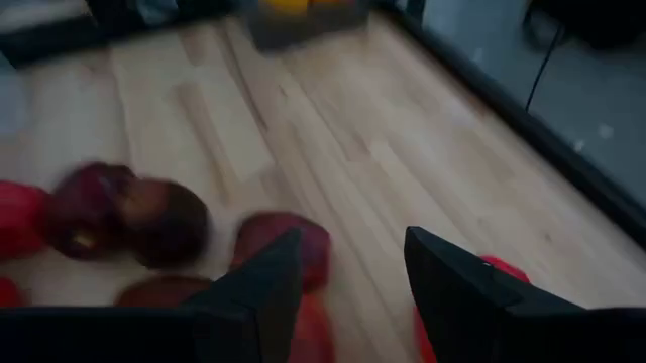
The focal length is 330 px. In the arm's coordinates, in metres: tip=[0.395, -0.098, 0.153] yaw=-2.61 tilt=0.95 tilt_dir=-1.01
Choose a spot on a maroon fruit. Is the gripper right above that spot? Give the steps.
Maroon fruit: at (84, 225)
Spot straight below the gripper: (348, 332)
Offset right in the image ≈ -0.199 m
Offset up in the image ≈ 0.066 m
Image right, in the arm's axes = (cos(yaw), sin(yaw)) = (cos(-2.61), sin(-2.61)) = (-0.862, -0.507)
Image up, in the arm's axes = (-sin(yaw), cos(yaw)) = (0.507, -0.862)
Move = offset right × image right + offset up × image up = -0.199 × (-0.862, -0.507) + 0.066 × (0.507, -0.862) = (0.205, 0.044) m
Target = tip + move = (0.395, -0.098) + (0.205, 0.044) = (0.600, -0.054) m
Distance to move = √(0.205² + 0.044²) = 0.210 m
Lined up (within 0.02 m)? 0.210 ≥ 0.02, so no
